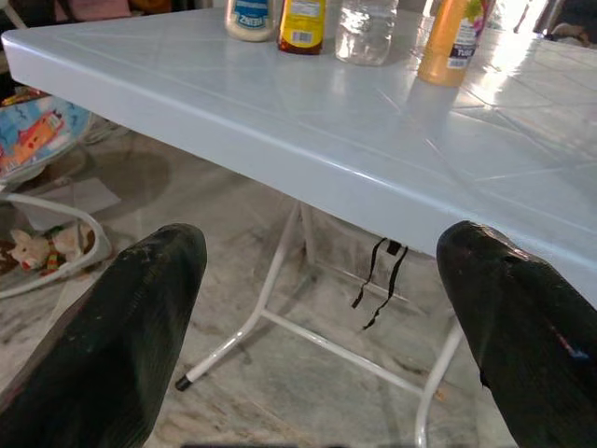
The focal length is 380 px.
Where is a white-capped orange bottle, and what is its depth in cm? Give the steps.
Location: (461, 19)
Edge pixels: (432, 30), (476, 47)
Apparent size = √((476 − 432)² + (47 − 30)²) = 47 px
Actual size ≈ 4.8 cm
Distance = focal length × actual size ÷ apparent size = 380 × 4.8 ÷ 47 = 38.8 cm
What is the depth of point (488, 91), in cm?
42.0
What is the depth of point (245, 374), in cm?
89.1
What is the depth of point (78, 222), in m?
1.045
